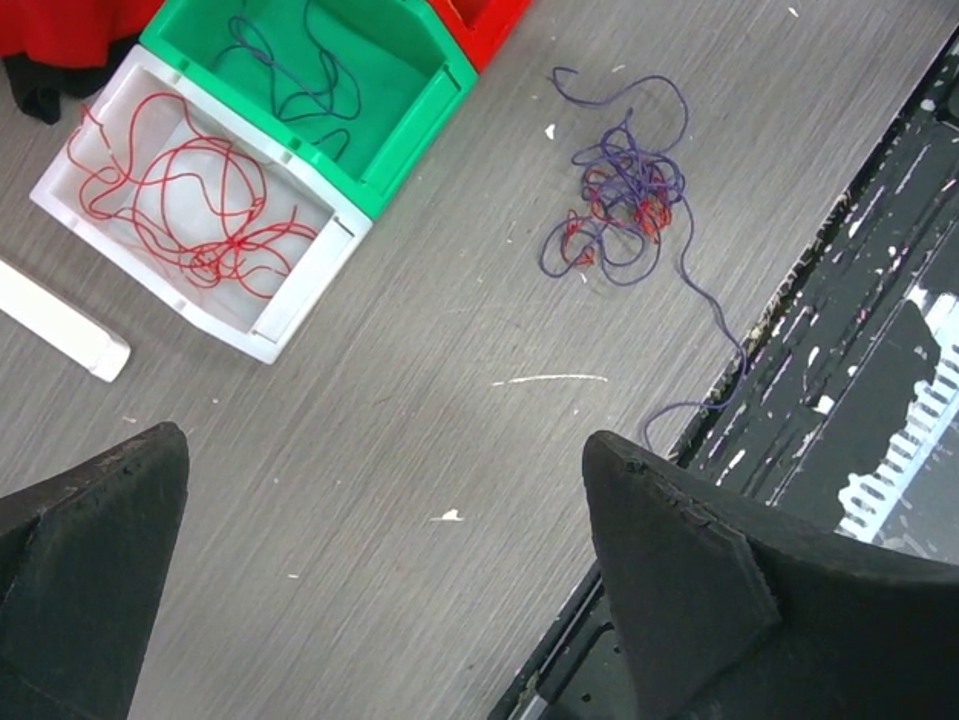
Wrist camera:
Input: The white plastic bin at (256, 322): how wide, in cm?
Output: About 11.9 centimetres
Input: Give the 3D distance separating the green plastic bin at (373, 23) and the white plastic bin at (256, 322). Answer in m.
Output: About 0.218 metres
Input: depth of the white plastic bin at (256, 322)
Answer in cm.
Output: About 43.9 centimetres
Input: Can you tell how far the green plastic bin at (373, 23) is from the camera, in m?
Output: About 0.448 metres
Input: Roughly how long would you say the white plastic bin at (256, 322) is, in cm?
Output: About 18.4 centimetres
